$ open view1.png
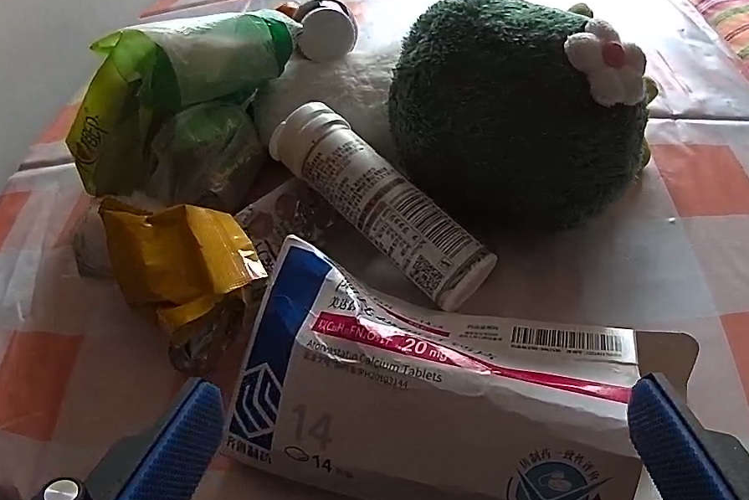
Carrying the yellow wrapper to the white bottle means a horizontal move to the right in the frame.
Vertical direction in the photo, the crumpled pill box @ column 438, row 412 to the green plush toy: up.
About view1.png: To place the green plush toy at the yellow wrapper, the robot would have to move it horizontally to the left in the image.
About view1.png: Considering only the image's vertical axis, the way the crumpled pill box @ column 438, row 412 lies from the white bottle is down.
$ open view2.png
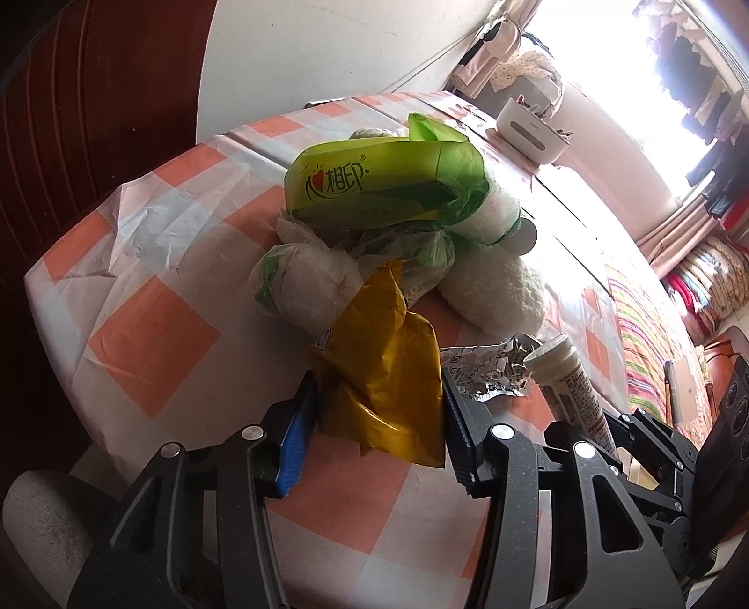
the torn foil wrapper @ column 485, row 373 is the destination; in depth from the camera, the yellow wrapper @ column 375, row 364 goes farther
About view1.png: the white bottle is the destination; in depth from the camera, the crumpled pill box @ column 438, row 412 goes farther
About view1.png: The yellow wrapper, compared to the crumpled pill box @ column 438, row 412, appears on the left side in the image.
